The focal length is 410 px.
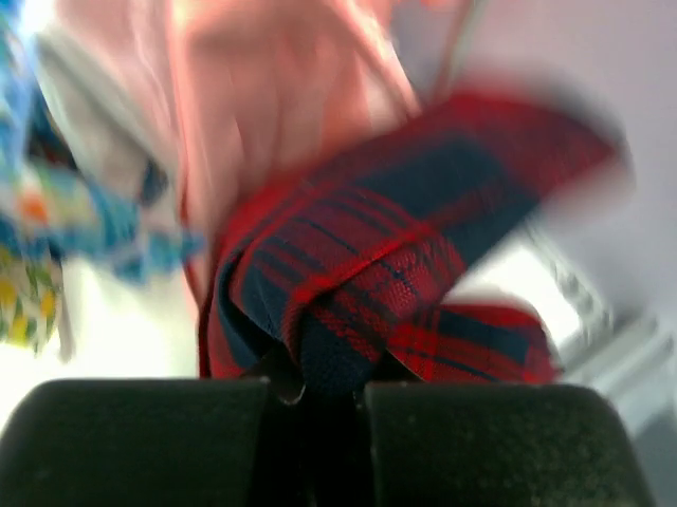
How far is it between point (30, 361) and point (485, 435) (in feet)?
1.810

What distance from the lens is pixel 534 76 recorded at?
55.3cm

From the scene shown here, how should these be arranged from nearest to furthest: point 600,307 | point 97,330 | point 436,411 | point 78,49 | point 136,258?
point 436,411 → point 78,49 → point 136,258 → point 97,330 → point 600,307

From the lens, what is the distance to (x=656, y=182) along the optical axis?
47.8 centimetres

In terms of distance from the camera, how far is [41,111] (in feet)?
0.660

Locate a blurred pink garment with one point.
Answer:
(275,95)

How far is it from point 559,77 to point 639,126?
11.7 cm

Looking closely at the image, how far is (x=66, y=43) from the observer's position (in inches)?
7.23

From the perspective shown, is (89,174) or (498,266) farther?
(498,266)

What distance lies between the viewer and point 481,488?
0.119 ft

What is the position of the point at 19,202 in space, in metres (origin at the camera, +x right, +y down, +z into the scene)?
(-0.156, -0.025, 0.199)

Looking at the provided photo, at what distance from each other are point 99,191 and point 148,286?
0.289 meters

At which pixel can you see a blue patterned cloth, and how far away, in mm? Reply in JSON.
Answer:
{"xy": [63, 227], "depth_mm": 225}

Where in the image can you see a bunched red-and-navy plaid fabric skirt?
[402,264]

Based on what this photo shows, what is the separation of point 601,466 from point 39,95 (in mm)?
249

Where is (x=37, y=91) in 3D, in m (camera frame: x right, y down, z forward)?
(-0.143, -0.076, 0.194)

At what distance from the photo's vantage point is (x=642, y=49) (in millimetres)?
432

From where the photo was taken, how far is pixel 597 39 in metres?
0.468

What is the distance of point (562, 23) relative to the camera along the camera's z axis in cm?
49.5

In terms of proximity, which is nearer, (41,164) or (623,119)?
(41,164)
